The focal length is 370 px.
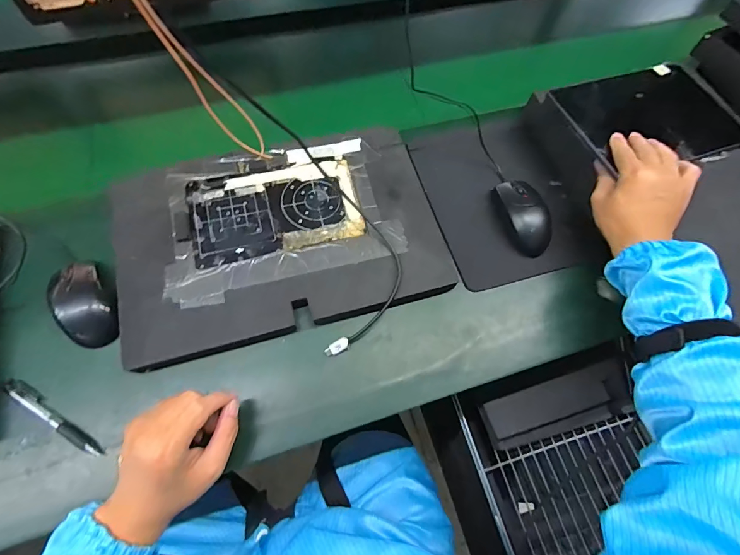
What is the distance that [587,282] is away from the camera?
467 mm

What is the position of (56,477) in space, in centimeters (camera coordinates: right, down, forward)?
(-31.7, 20.2, 37.8)

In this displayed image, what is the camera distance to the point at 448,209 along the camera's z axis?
1.774 ft

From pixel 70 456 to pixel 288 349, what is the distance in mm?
242

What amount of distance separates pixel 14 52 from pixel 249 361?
66.7cm

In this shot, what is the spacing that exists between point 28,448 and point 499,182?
24.87 inches

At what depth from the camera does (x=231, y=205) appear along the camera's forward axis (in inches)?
18.69

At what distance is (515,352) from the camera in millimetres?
454

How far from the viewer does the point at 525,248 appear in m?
0.494

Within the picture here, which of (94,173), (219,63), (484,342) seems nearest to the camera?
(484,342)

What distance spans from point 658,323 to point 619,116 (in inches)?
18.83

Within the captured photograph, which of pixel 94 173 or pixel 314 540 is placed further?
pixel 94 173

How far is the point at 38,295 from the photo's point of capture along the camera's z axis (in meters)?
0.433

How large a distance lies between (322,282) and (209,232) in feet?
0.500

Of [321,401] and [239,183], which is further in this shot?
[239,183]

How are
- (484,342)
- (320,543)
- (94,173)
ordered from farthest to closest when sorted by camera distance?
1. (94,173)
2. (484,342)
3. (320,543)

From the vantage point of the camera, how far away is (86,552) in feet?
1.002

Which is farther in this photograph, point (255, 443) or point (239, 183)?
point (239, 183)

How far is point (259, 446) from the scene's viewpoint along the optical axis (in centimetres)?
40.2

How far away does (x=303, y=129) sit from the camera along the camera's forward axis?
27.81 inches

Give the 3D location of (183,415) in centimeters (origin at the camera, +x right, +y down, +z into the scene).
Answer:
(-16.3, 12.1, 32.8)

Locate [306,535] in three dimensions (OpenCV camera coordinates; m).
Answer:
(-0.068, 0.278, 0.403)

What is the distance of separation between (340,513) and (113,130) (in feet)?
2.056
